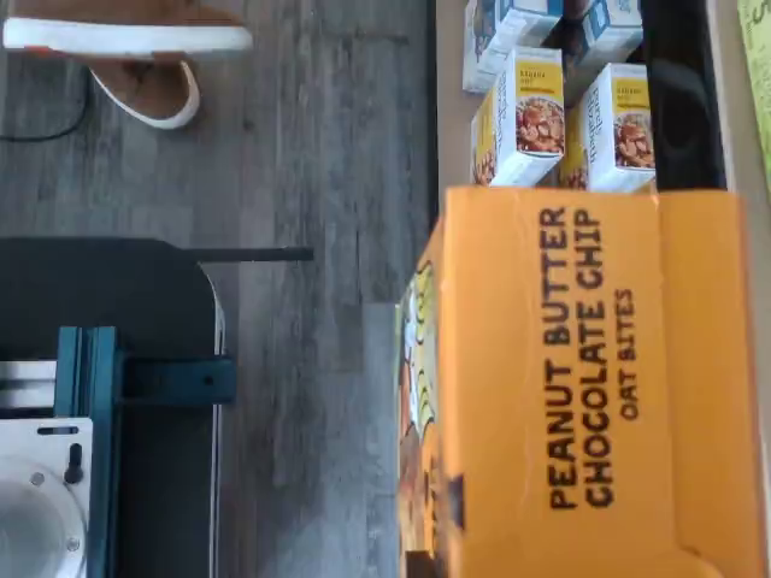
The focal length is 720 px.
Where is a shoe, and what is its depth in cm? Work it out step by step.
Location: (159, 93)
Edges: (107, 94), (198, 96)
Size in the image = √((198 - 107)² + (96 - 94)²) = 91 px
Real size ≈ 12.2 cm
Depth = focal length × real size / size in the image = 720 × 12.2 / 91 = 96.5 cm
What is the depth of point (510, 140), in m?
0.844
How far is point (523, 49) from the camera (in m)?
0.847
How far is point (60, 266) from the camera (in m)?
0.664
